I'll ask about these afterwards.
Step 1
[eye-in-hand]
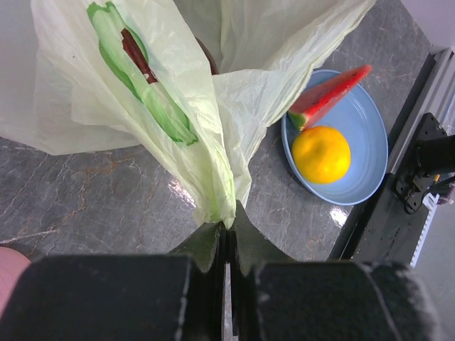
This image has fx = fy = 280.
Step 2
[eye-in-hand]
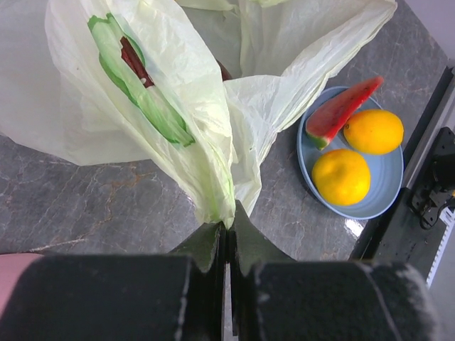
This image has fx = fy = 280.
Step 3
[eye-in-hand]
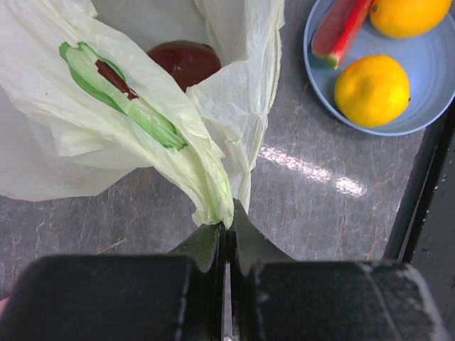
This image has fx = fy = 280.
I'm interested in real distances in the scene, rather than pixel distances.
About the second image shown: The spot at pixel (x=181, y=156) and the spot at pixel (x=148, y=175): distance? approx. 21.2 centimeters
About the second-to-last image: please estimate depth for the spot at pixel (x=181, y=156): approx. 11.6 centimeters
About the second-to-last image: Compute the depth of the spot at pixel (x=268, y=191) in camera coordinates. approx. 37.1 centimeters
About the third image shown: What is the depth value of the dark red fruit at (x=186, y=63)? approx. 25.5 centimeters
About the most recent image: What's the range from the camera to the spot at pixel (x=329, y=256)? approx. 32.9 centimeters
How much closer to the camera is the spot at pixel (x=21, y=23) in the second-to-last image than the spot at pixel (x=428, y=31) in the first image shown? 32.0 centimeters
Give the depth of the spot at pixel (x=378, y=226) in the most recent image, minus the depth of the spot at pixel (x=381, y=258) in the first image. -9.6 centimeters
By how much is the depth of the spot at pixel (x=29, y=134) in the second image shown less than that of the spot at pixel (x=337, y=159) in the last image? 6.7 centimeters
